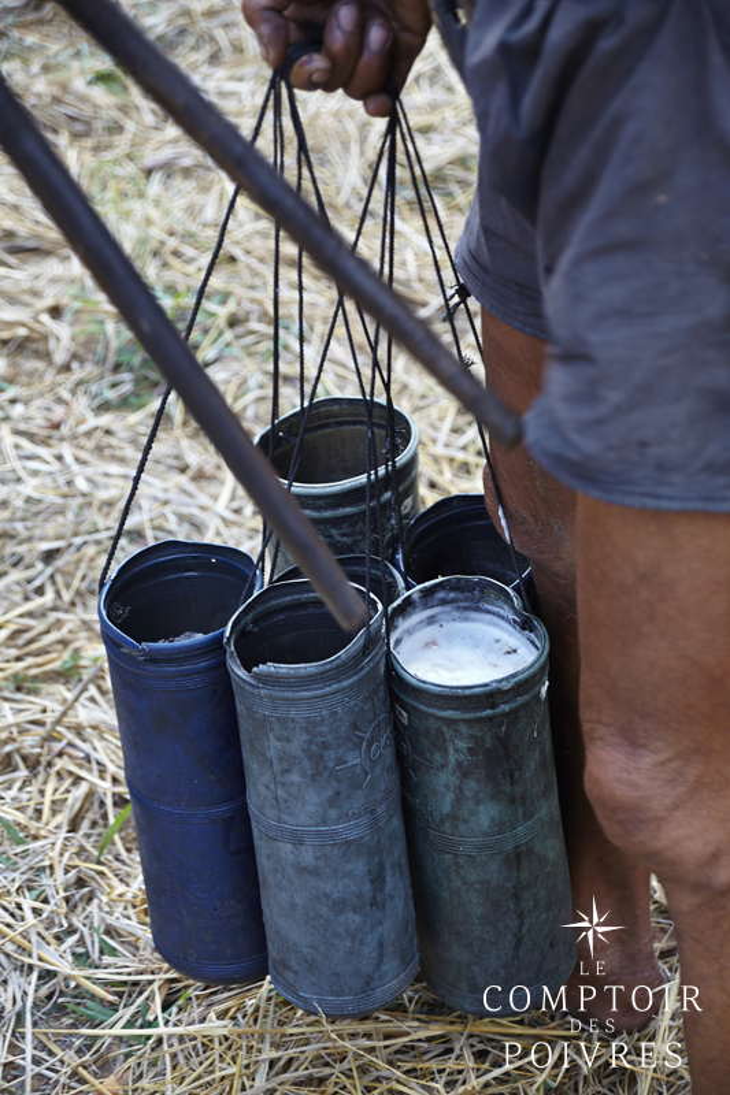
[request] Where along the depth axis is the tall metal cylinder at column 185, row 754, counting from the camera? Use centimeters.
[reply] 107.1 centimeters
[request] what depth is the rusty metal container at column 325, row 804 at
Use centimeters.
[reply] 101.0 centimeters
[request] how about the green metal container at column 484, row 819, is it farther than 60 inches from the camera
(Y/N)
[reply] N
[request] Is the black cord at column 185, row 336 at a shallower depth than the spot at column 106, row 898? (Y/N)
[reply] Y
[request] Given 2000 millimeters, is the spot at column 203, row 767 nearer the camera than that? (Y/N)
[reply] Y
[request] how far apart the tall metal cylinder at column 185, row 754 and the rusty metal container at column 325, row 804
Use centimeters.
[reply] 11.3 centimeters
